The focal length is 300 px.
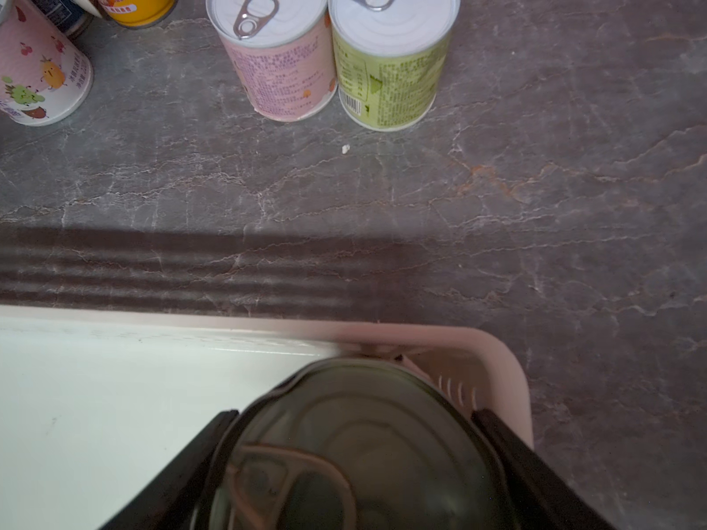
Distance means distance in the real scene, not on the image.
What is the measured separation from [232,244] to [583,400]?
0.764 feet

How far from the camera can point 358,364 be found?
79mm

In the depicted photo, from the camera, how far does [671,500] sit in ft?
0.52

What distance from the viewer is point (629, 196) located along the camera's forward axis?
0.649ft

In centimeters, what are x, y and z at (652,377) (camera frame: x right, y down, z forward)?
(17.0, 6.0, 17.1)

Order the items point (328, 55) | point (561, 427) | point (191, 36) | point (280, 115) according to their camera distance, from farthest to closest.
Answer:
1. point (191, 36)
2. point (280, 115)
3. point (328, 55)
4. point (561, 427)

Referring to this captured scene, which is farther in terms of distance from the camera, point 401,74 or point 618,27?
point 618,27

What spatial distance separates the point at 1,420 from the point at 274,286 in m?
0.18

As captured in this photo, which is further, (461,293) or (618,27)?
(618,27)

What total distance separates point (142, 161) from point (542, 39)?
0.32 metres

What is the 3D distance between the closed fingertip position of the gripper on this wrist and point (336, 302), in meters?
0.10

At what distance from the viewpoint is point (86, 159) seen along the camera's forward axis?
227 millimetres

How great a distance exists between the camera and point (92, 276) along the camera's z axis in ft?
0.67

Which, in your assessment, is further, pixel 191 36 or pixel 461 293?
pixel 191 36

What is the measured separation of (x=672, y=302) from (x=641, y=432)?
0.07 m

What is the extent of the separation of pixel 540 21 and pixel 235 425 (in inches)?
12.87

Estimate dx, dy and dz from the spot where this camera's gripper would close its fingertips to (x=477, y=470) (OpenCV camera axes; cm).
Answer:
(2.9, -0.4, -2.5)

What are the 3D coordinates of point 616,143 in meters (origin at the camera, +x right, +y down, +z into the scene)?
(0.184, -0.079, 0.207)

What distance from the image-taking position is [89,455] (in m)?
0.17

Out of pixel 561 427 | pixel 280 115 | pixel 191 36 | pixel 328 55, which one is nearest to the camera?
pixel 561 427

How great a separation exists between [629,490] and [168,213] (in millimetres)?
319

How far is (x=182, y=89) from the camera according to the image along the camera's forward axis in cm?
23.9

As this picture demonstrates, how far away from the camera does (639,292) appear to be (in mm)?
183

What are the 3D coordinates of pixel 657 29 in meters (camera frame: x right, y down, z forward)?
(0.236, -0.170, 0.228)

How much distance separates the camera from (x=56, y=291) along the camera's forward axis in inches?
7.96

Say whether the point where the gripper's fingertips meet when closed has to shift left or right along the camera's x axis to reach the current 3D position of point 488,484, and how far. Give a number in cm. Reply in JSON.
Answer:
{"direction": "right", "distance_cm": 3.2}

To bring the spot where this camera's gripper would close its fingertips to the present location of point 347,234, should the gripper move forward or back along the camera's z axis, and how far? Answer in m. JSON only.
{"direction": "forward", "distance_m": 0.105}
